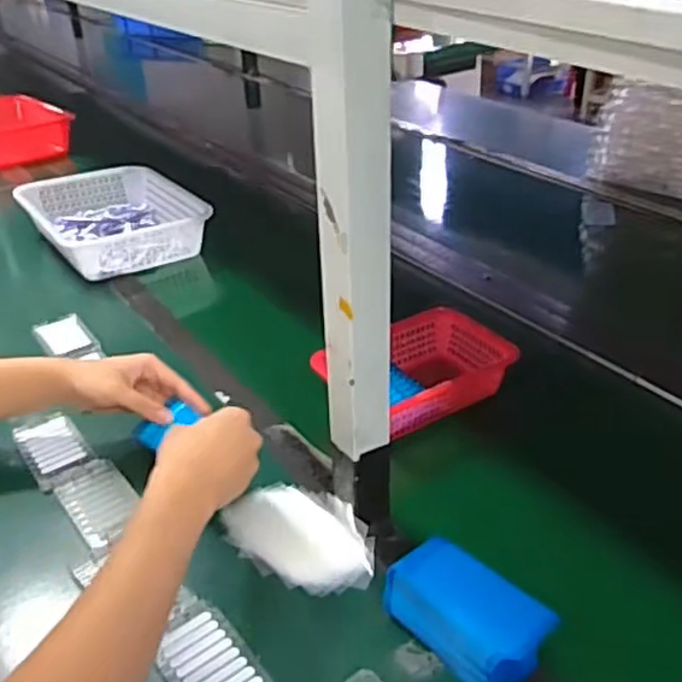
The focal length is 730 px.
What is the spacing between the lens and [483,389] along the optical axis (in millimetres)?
896

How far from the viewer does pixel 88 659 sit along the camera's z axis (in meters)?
0.464

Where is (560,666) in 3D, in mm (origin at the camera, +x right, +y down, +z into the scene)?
(188, 279, 596)

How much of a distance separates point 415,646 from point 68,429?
49.5 cm

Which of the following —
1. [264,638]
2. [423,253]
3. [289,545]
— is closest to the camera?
[264,638]

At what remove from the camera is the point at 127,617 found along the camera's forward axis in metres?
0.493

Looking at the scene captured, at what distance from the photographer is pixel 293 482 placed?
0.776 metres

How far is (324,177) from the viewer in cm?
55.1

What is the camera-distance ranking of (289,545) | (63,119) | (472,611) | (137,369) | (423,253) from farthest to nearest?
(63,119)
(423,253)
(137,369)
(289,545)
(472,611)

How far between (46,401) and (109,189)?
77.6 centimetres

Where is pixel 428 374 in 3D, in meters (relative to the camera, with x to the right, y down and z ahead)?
(0.121, 0.049, 1.003)

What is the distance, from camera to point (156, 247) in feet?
4.300

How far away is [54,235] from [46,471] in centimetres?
63.3

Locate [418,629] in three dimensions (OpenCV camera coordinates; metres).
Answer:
(0.065, 0.243, 0.590)

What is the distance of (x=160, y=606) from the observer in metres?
0.526

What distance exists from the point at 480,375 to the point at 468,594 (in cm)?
37.3

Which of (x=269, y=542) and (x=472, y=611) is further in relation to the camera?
(x=269, y=542)

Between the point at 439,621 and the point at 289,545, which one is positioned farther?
the point at 289,545

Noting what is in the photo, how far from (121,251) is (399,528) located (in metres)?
0.759

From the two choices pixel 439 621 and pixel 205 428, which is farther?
pixel 205 428

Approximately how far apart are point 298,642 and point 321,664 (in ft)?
0.100

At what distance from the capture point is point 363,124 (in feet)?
1.698

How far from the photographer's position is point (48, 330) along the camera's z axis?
1069mm
